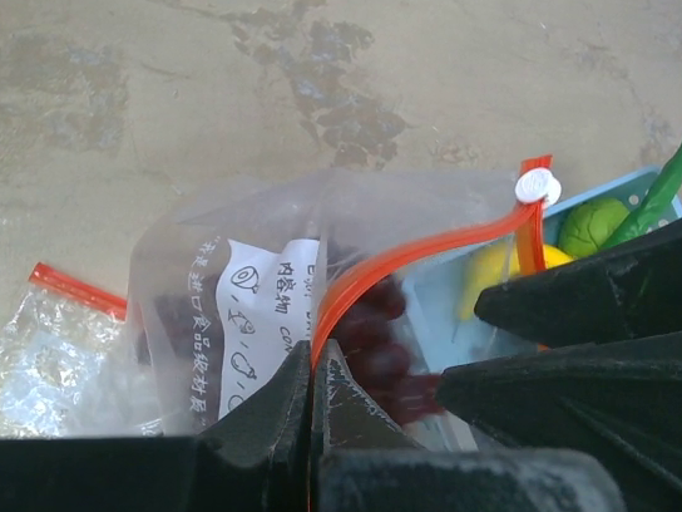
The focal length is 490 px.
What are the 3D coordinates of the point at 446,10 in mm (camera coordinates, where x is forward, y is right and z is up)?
(479, 103, 239)

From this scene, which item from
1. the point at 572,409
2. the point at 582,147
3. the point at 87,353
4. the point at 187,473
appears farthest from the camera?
the point at 582,147

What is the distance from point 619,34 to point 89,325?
63.9 cm

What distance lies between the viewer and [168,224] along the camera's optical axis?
0.333 metres

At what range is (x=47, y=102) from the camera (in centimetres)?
32.6

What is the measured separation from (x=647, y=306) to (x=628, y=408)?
6.0cm

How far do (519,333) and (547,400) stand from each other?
0.193 feet

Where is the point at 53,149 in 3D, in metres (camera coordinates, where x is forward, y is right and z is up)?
(0.321, -0.190, 0.070)

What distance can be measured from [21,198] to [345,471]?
34.7 cm

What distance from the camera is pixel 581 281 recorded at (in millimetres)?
166

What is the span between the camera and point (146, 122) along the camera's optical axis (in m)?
0.347

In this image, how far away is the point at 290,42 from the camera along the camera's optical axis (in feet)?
1.330

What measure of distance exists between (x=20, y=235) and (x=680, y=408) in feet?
1.124

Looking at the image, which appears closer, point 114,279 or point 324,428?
point 324,428

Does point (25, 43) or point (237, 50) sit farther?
point (237, 50)

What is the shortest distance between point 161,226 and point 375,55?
242 mm

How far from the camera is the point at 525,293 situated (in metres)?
0.177

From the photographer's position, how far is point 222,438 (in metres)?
0.075

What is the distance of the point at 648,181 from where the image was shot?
414mm

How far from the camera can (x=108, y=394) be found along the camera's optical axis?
301 mm

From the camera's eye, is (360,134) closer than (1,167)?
No

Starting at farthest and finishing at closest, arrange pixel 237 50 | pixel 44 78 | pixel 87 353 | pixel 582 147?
pixel 582 147 → pixel 237 50 → pixel 44 78 → pixel 87 353

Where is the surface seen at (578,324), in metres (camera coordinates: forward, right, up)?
(0.172, 0.085, -0.024)
